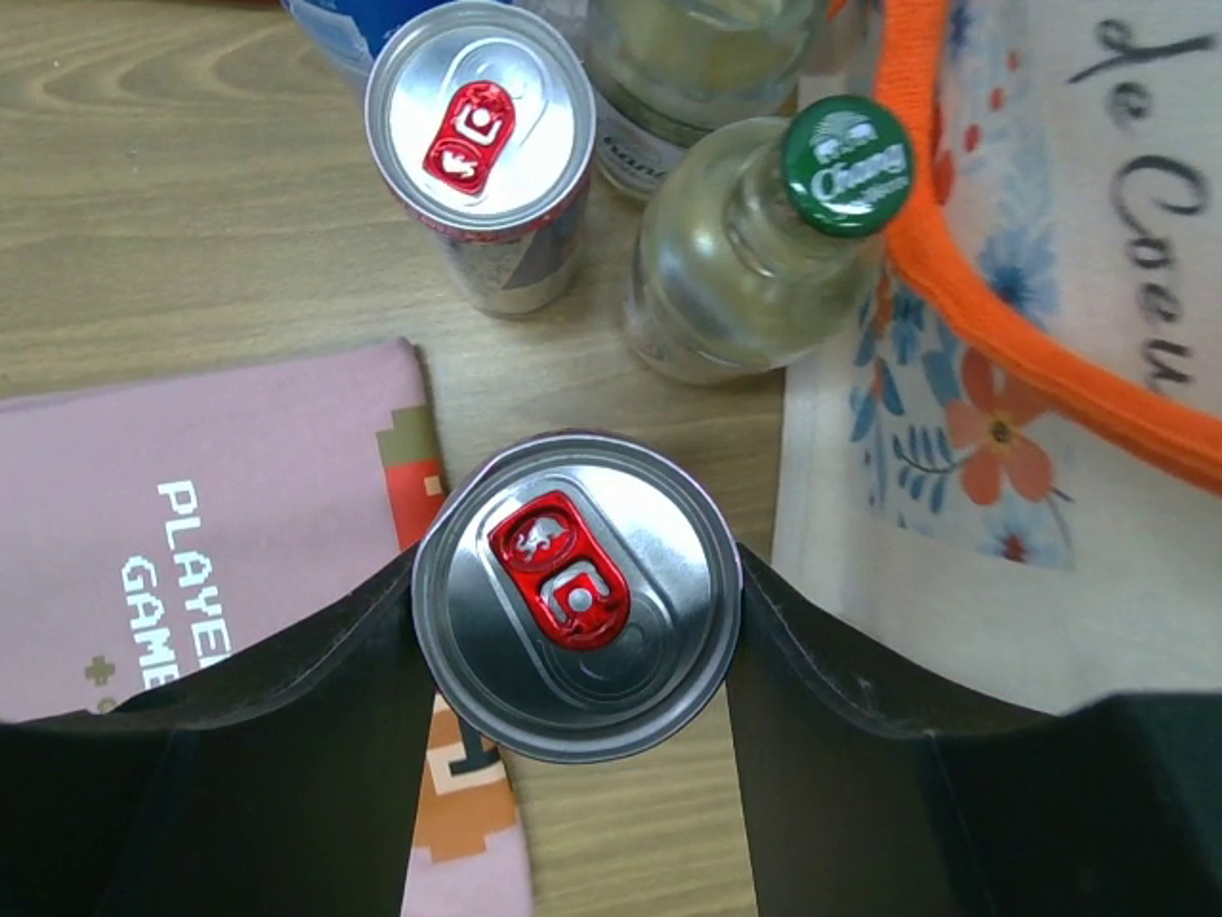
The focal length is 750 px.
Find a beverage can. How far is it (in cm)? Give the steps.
Position in the image: (579, 574)
Endpoints: (577, 432), (577, 761)
Size in the image = 761 - 432 = 329 px
Actual size ≈ 5.1 cm
Depth = focal length · actual size / size in the image = 750 · 5.1 / 329 = 11.6 cm
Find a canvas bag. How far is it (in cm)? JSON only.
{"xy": [1003, 459], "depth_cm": 18.5}
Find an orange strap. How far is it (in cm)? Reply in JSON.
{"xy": [1177, 438], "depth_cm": 12.0}
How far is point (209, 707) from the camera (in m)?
0.072
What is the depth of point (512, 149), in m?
0.170
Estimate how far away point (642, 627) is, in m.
0.118
